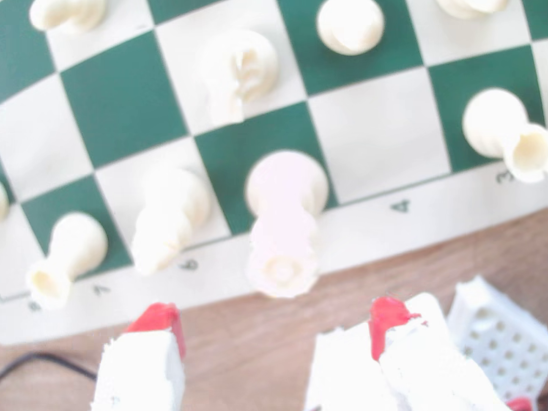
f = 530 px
How far from the camera would you say the spot at pixel (x=505, y=234) is (mm)? Answer: approx. 172 millimeters
Could you check which is nearer to the camera, the spot at pixel (x=212, y=371) or the queen at (x=284, y=234)? Answer: the queen at (x=284, y=234)
Taking the spot at pixel (x=230, y=96) as the reference, how far behind it is the spot at pixel (x=543, y=333) in depth (mm)? Answer: approx. 54 millimeters
